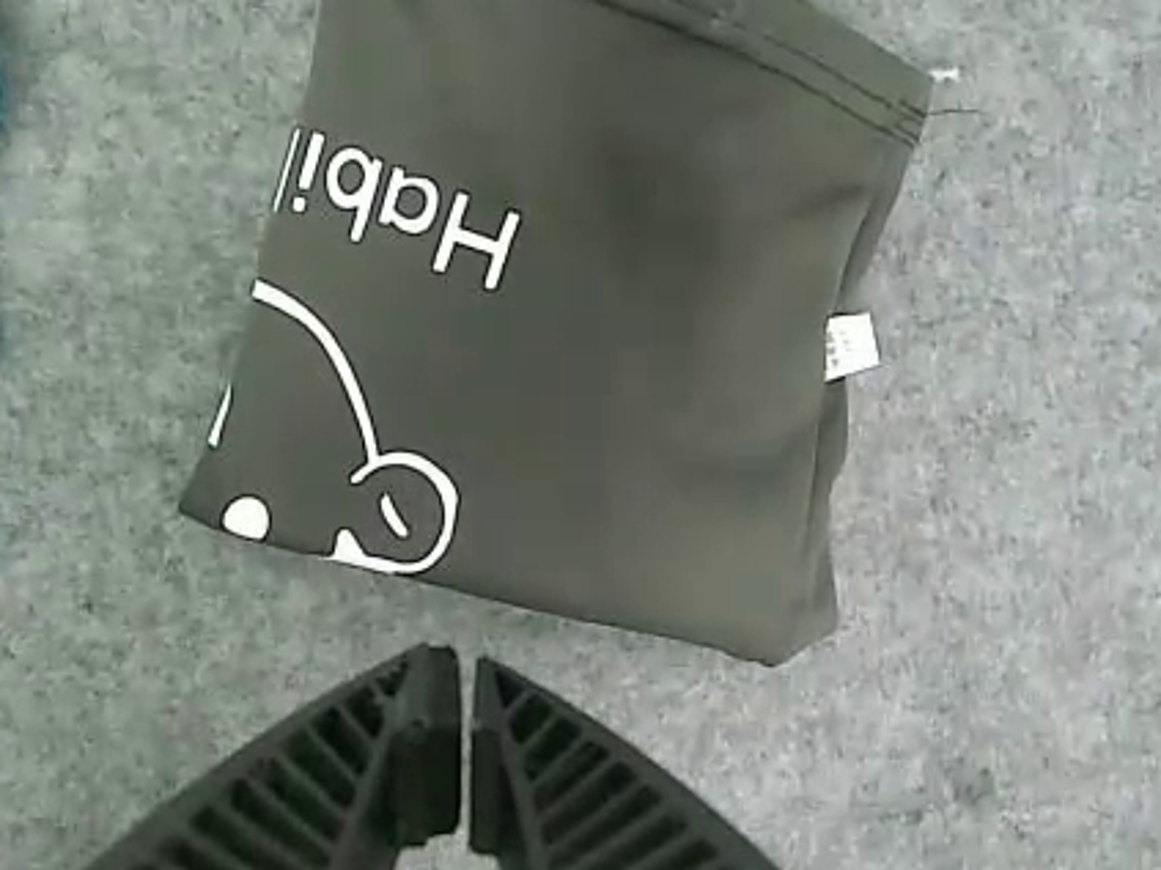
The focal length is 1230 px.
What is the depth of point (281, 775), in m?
0.11
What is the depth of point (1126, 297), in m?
0.36
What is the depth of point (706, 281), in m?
0.30
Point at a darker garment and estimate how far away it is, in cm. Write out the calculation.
Position in the image: (591, 174)
Edges: (282, 170), (851, 303)
Size in pixels = √((851 - 282)² + (303 - 170)²) = 584 px
Actual size ≈ 14.1 cm
Depth = focal length · actual size / size in pixels = 1230 · 14.1 / 584 = 29.7 cm
